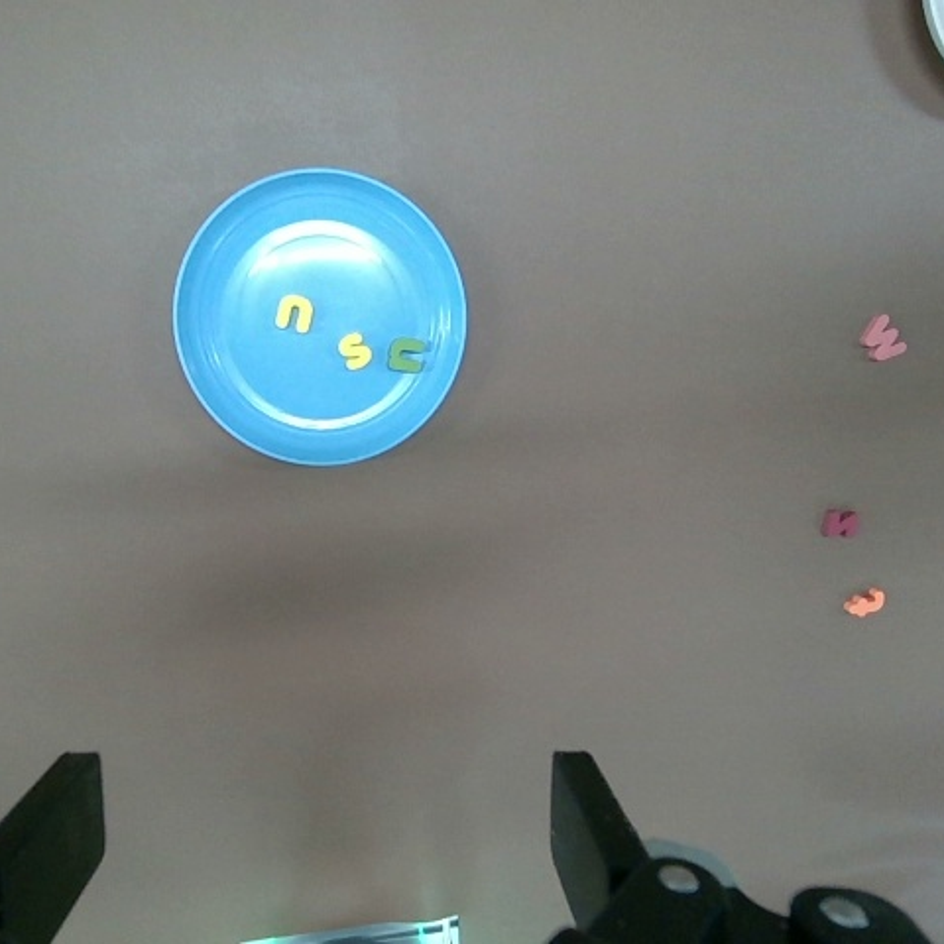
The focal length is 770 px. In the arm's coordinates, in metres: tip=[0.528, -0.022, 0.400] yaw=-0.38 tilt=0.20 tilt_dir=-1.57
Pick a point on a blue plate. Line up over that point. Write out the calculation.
Blue plate: pixel (321, 309)
Where the gripper would land: (320, 417)
Offset right in the picture ~ 0.004 m
Offset up in the picture ~ 0.076 m
Picture right, in the arm's axes = (cos(yaw), sin(yaw)) = (cos(-0.38), sin(-0.38)) = (0.929, -0.371)
Picture up, in the arm's axes = (-sin(yaw), cos(yaw)) = (0.371, 0.929)
Move = offset right * picture right + offset up * picture up = 0.004 * (0.929, -0.371) + 0.076 * (0.371, 0.929) = (0.032, 0.069) m
Target = tip + move = (0.528, -0.022) + (0.032, 0.069) = (0.560, 0.047) m
Distance to move = sqrt(0.032**2 + 0.069**2) = 0.076 m
Lined up before moving (within 0.02 m)? 0.076 >= 0.02, so no
